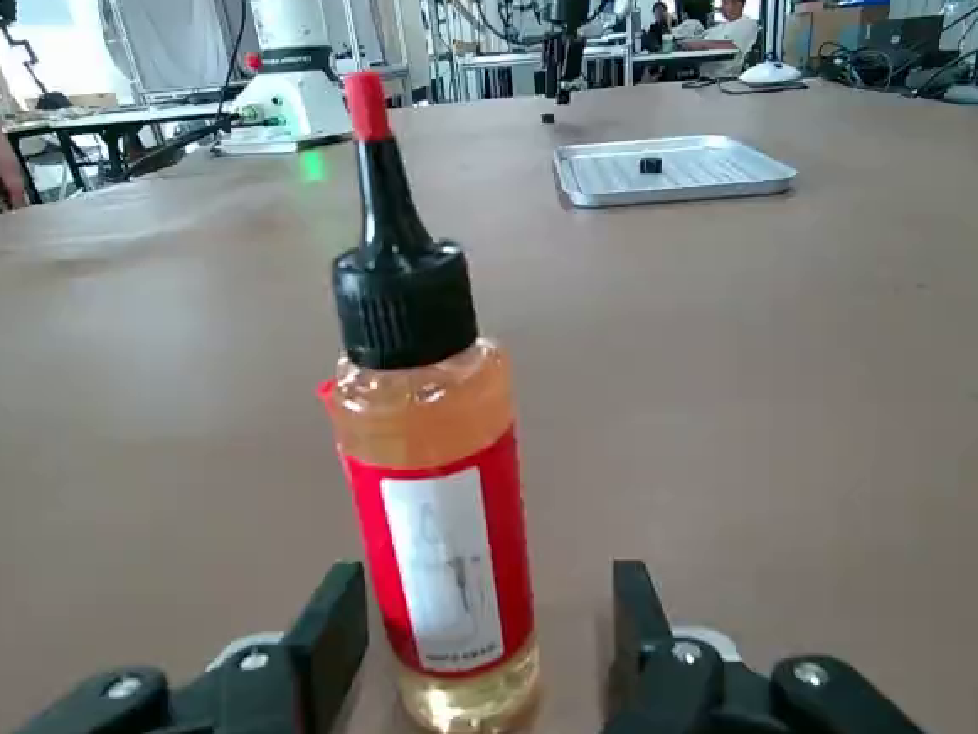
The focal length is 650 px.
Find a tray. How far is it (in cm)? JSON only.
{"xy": [704, 167], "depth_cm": 64.0}
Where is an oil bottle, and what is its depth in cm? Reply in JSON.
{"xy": [416, 398], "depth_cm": 10.3}
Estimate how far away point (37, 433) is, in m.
0.273
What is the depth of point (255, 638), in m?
0.166
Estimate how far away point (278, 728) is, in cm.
8.3
